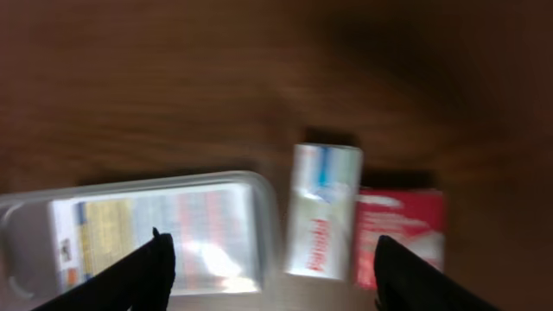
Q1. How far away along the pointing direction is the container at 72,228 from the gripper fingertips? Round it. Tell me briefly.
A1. Around 14 cm forward.

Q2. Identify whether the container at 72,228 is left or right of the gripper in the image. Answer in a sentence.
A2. The answer is left.

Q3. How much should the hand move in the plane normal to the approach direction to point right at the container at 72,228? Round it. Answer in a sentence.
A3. Shift 19 cm left and 10 cm down.

